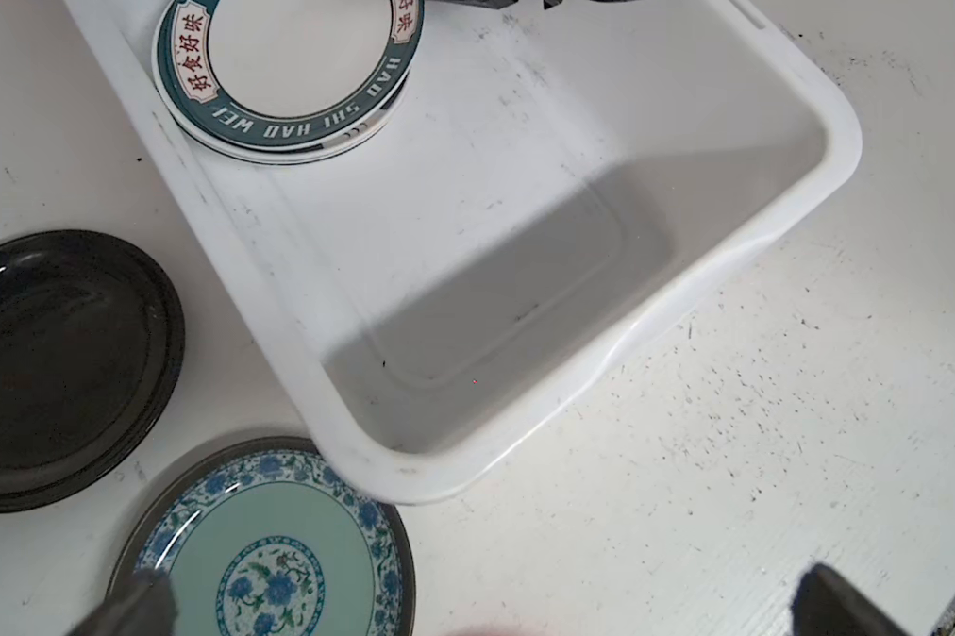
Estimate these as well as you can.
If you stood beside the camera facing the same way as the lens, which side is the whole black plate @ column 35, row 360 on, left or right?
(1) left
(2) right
1
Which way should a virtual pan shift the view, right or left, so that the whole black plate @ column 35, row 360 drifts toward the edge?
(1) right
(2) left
1
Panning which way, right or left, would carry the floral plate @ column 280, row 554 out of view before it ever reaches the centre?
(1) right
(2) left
1
